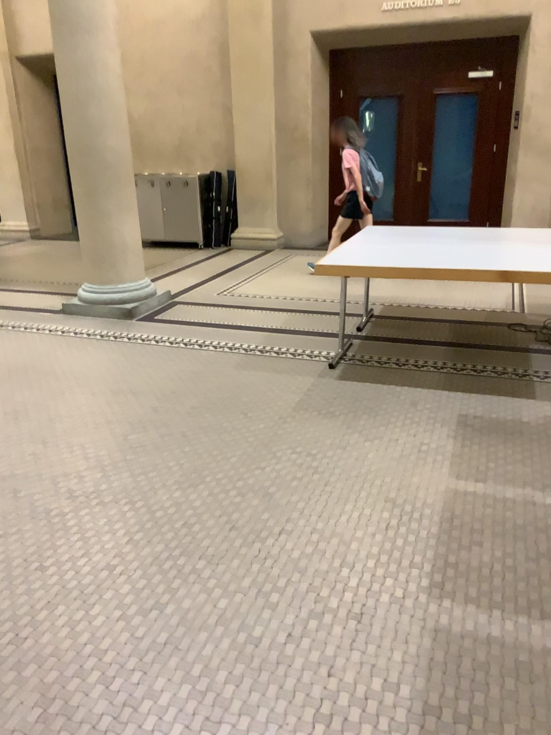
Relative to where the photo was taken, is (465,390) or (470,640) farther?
(465,390)

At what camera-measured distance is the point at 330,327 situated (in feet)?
16.0

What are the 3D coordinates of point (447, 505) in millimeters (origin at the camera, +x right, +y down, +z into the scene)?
(725, 610, 2545)

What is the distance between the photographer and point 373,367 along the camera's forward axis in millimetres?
4062

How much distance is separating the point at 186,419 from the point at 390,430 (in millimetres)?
1124

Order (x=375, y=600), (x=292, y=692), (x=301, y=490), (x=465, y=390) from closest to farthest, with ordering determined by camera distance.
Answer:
(x=292, y=692), (x=375, y=600), (x=301, y=490), (x=465, y=390)

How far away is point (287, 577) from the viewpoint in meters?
2.16

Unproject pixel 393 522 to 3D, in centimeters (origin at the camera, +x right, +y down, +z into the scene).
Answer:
(48, 66, 245)

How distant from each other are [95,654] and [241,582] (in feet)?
1.73

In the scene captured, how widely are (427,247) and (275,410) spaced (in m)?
1.56

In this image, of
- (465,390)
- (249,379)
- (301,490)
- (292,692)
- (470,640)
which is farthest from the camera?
(249,379)

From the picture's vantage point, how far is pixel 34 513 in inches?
101

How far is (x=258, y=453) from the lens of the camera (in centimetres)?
303

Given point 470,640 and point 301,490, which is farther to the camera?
point 301,490

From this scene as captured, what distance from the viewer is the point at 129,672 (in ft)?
5.87

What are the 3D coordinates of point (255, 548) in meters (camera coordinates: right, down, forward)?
(-0.07, 0.72, 2.31)

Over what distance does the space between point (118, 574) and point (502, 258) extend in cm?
287

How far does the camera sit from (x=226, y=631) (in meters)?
1.92

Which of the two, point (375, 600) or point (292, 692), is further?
point (375, 600)

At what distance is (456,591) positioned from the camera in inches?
81.3

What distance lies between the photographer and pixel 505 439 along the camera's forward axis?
121 inches

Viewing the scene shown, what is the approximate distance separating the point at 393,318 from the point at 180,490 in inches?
108

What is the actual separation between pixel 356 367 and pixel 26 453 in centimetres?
210
